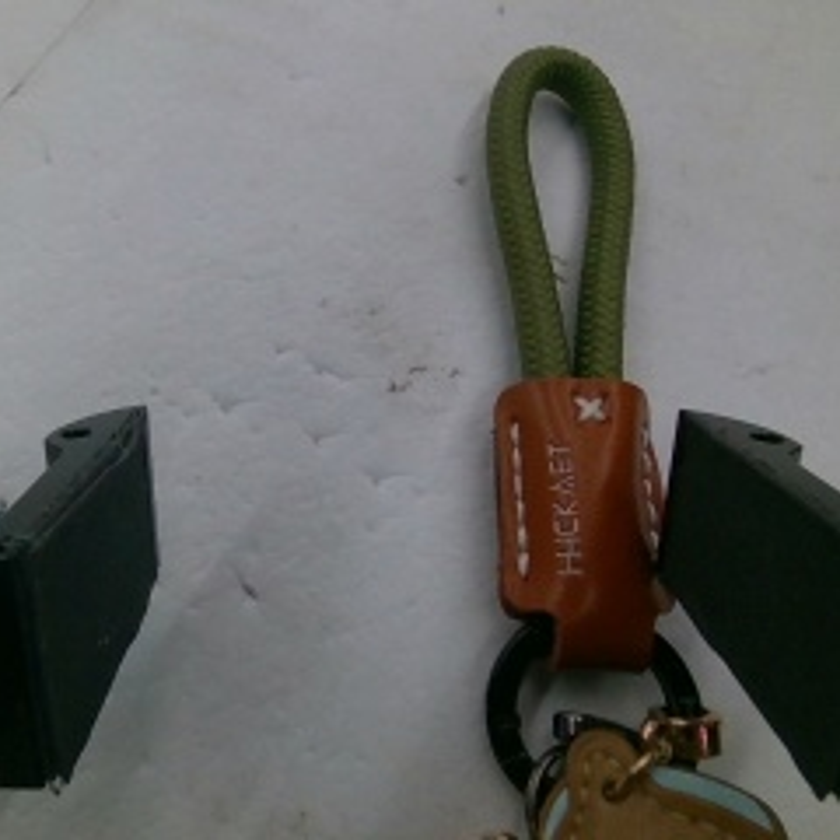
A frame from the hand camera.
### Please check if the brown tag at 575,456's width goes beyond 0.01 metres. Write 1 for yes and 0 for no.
1

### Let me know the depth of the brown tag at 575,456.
0.103 metres.

